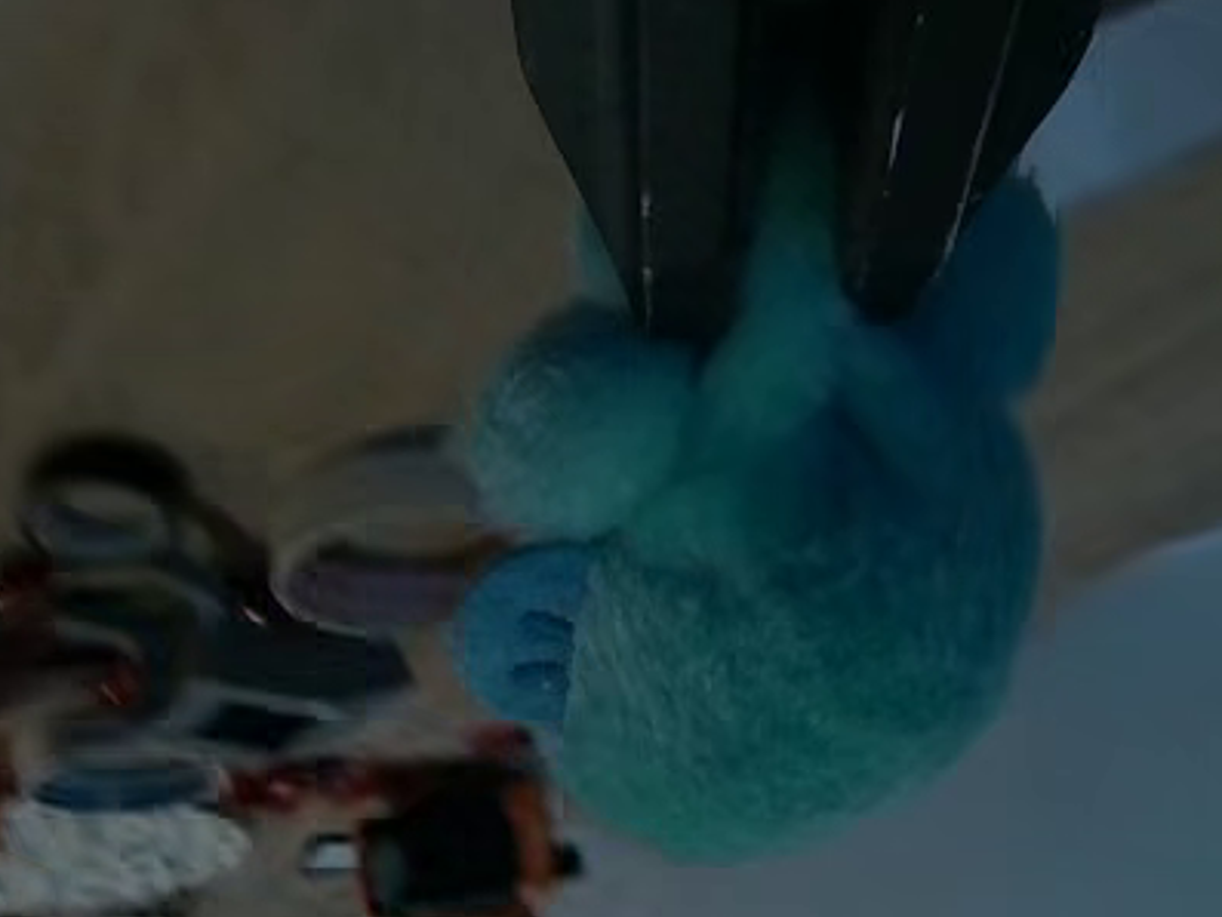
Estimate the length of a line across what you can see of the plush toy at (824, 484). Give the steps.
Real size ≈ 5.1 cm
Edges: (468, 465), (1040, 497)
Apparent size = √((1040 - 468)² + (497 - 465)²) = 573 px
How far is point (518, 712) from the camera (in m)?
0.13
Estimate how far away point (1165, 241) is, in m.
0.34
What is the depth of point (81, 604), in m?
0.38
